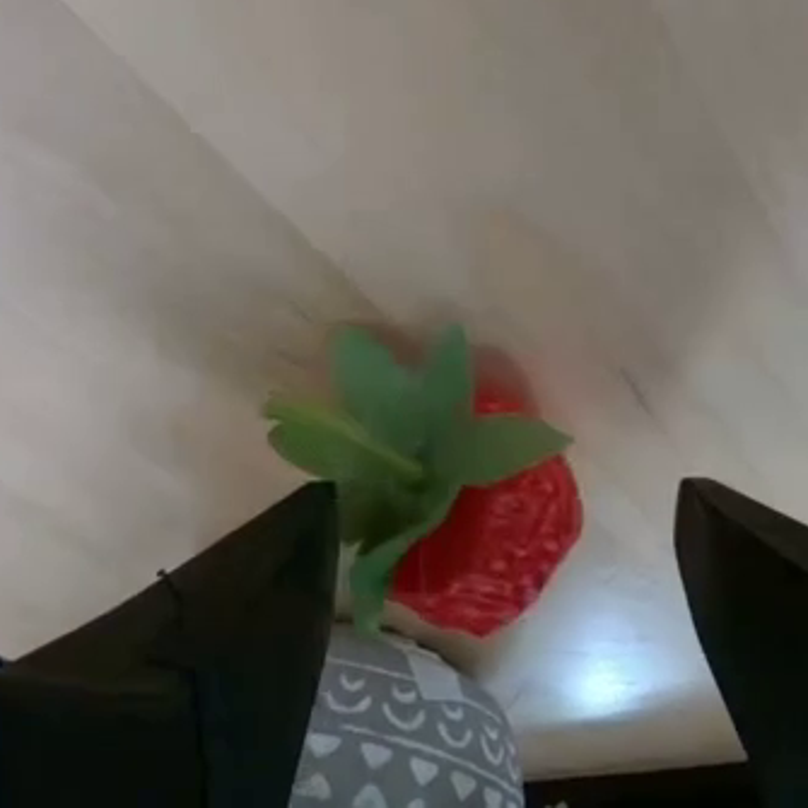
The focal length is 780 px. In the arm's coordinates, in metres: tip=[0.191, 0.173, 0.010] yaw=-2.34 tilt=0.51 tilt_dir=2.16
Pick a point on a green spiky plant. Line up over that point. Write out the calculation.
Green spiky plant: at (404, 445)
Where the gripper would land: (505, 501)
Gap right in the picture: about -0.016 m
Gap up in the picture: about 0.002 m
Picture right, in the arm's axes = (cos(yaw), sin(yaw)) = (cos(-2.34), sin(-2.34)) = (-0.696, -0.718)
Picture up, in the arm's axes = (-sin(yaw), cos(yaw)) = (0.718, -0.696)
Move = gap right * picture right + gap up * picture up = -0.016 * (-0.696, -0.718) + 0.002 * (0.718, -0.696) = (0.013, 0.010) m
New position = tip + move = (0.191, 0.173) + (0.013, 0.010) = (0.204, 0.183) m
Distance to move = sqrt(0.013^2 + 0.010^2) = 0.016 m
Lined up before moving (within 0.02 m)? 0.016 < 0.02, so yes
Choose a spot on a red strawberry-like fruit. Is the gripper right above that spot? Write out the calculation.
Red strawberry-like fruit: at (471, 575)
Where the gripper would land: (505, 501)
Gap right in the picture: about -0.004 m
Gap up in the picture: about -0.010 m
Picture right, in the arm's axes = (cos(yaw), sin(yaw)) = (cos(-2.34), sin(-2.34)) = (-0.696, -0.718)
Picture up, in the arm's axes = (-sin(yaw), cos(yaw)) = (0.718, -0.696)
Move = gap right * picture right + gap up * picture up = -0.004 * (-0.696, -0.718) + (-0.010) * (0.718, -0.696) = (-0.004, 0.010) m
New position = tip + move = (0.191, 0.173) + (-0.004, 0.010) = (0.187, 0.183) m
Distance to move = sqrt((-0.004)^2 + 0.010^2) = 0.011 m
Lined up (within 0.02 m)? 0.011 < 0.02, so yes
